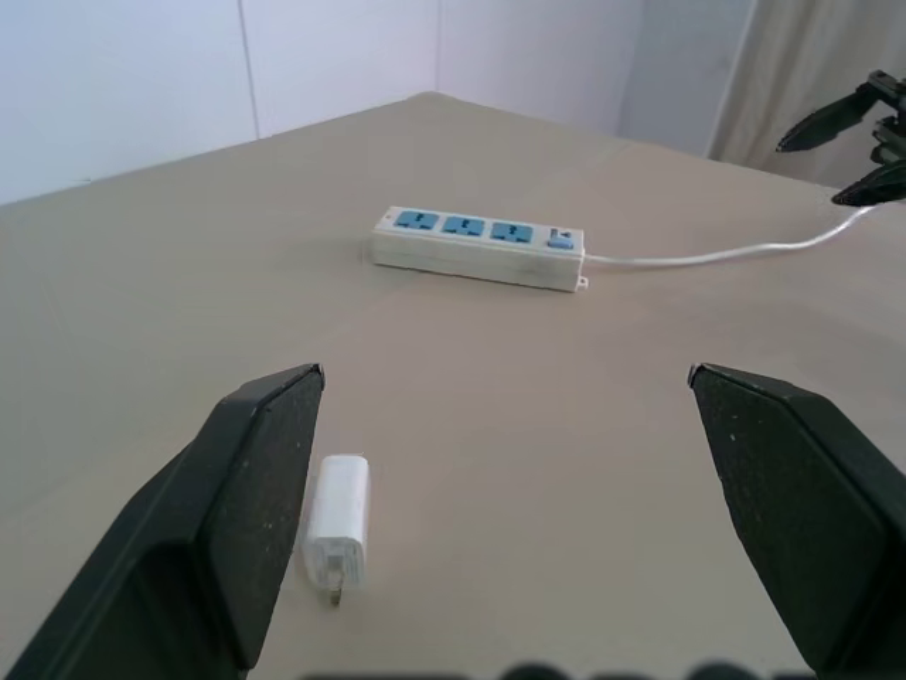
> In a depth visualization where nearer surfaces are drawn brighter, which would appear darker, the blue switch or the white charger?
the blue switch
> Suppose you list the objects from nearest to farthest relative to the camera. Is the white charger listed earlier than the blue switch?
yes
